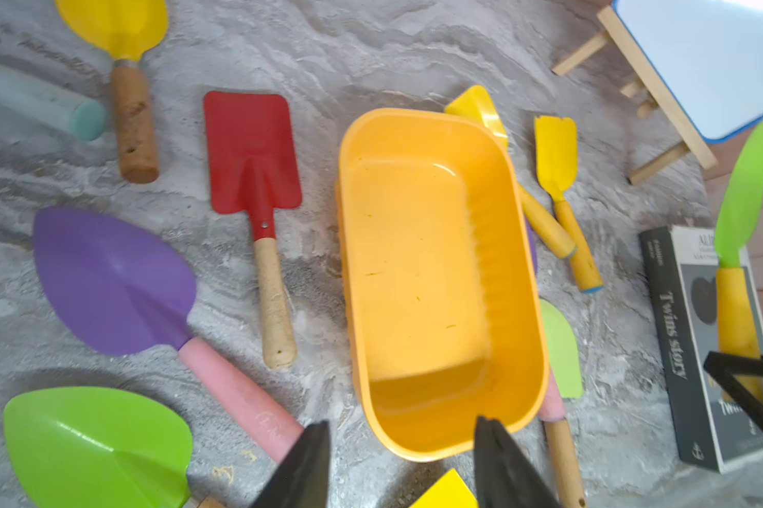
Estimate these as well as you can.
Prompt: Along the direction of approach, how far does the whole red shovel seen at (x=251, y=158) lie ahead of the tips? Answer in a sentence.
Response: Moving straight along its axis, the tool tip reaches the level of the whole red shovel seen at (x=251, y=158) after 21.4 centimetres.

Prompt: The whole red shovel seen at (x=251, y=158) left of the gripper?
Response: Yes

